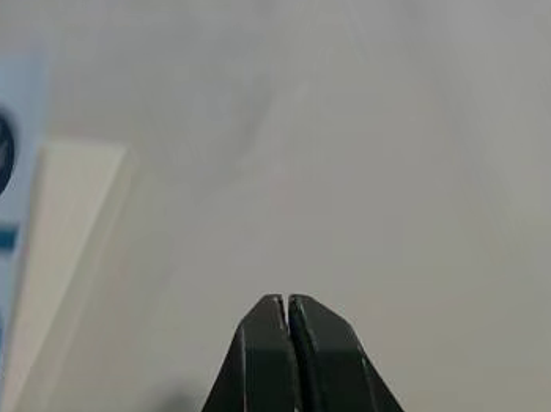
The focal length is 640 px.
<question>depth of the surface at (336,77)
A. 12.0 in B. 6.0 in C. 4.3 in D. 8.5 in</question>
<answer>A. 12.0 in</answer>
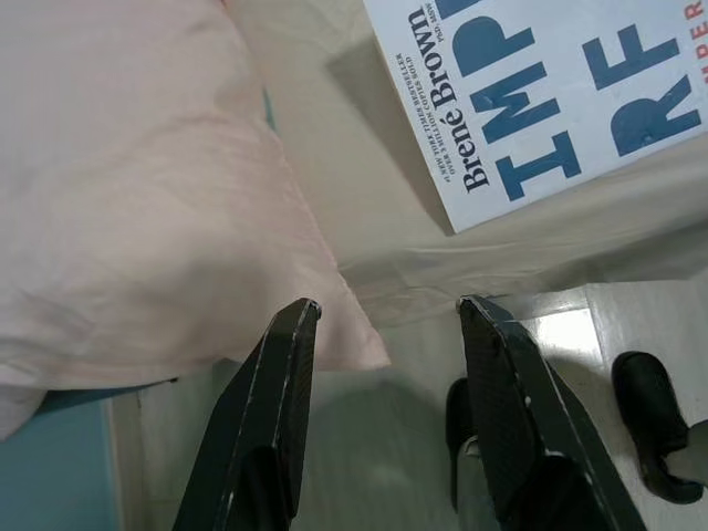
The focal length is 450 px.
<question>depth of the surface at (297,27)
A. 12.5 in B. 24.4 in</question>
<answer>A. 12.5 in</answer>
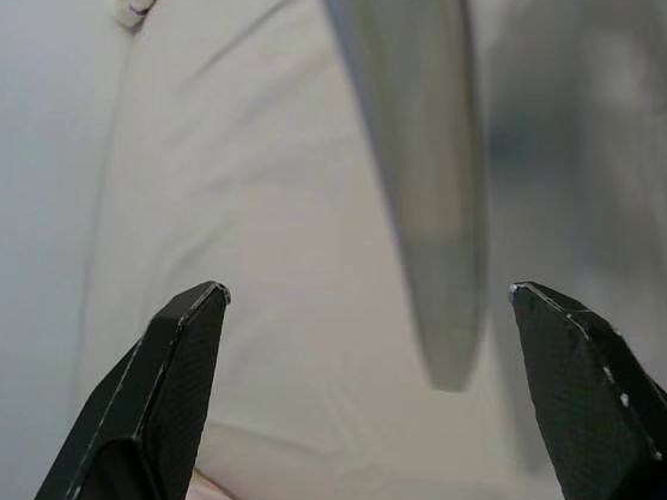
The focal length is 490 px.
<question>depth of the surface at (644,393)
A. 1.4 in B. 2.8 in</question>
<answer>B. 2.8 in</answer>
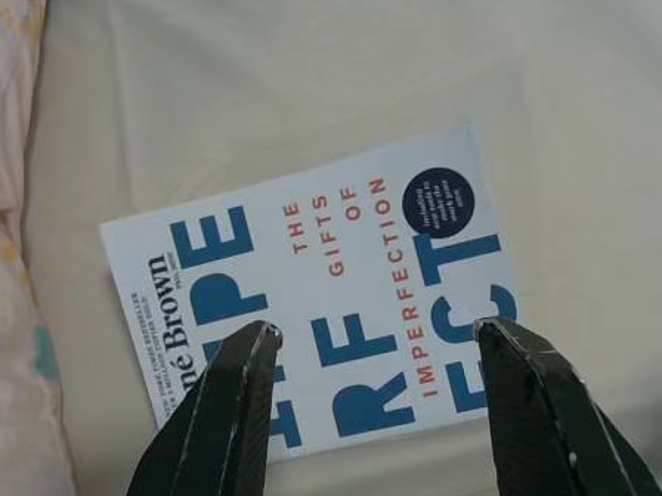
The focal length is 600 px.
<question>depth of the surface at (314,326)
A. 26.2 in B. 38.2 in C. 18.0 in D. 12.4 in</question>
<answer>D. 12.4 in</answer>
